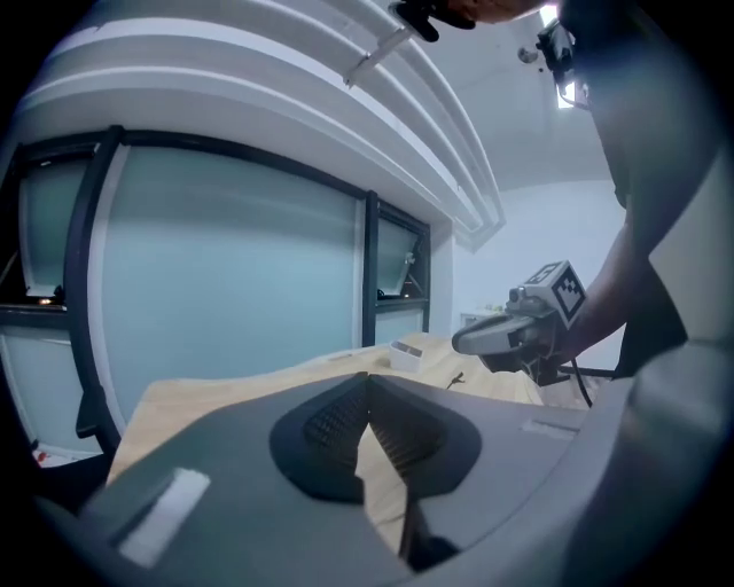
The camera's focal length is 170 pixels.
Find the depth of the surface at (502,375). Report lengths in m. 0.515 m
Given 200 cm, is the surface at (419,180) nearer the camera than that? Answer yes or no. yes
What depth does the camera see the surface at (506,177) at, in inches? 82.3 in
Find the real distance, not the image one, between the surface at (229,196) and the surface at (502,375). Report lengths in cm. 151.4 cm
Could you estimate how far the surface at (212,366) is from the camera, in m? 0.684 m
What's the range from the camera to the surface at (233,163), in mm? 695 mm
